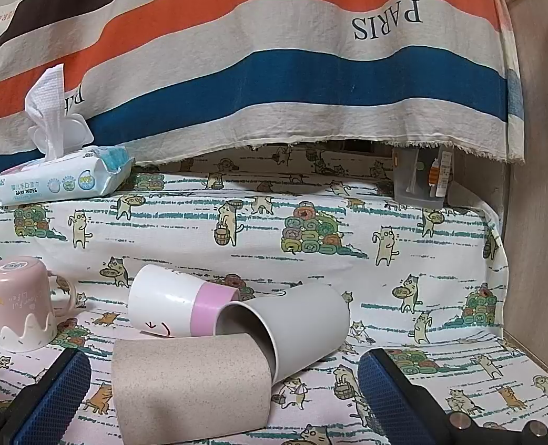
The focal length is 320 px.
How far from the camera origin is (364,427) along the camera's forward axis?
0.693 feet

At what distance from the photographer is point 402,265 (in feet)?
1.344

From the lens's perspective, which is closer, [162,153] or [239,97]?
[239,97]

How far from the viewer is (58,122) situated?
0.372 m

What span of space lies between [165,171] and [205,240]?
0.202 meters

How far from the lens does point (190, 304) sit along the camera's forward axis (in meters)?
0.312

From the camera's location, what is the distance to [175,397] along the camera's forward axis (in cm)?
17.2

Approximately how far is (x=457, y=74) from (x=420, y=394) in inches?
14.49

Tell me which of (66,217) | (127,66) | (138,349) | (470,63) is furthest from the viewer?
(127,66)

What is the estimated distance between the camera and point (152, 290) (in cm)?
31.6

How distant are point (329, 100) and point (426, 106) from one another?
119 millimetres

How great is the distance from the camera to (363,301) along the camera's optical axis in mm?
421

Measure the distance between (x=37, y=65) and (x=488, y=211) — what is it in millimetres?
733

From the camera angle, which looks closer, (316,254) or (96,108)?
(316,254)

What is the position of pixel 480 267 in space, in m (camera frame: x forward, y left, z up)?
(0.423, -0.323, -0.058)

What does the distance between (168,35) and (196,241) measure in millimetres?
293

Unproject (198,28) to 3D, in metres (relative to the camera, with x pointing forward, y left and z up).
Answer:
(0.380, 0.092, 0.272)

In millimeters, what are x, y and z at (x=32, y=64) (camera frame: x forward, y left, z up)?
(365, 368, 272)

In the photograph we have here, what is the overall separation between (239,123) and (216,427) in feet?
1.067

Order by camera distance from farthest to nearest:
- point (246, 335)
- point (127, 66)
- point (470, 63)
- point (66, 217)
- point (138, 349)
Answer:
point (127, 66), point (66, 217), point (470, 63), point (246, 335), point (138, 349)

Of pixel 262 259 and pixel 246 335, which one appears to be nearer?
pixel 246 335

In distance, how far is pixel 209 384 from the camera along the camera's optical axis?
0.182 m

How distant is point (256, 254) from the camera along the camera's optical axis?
389 millimetres
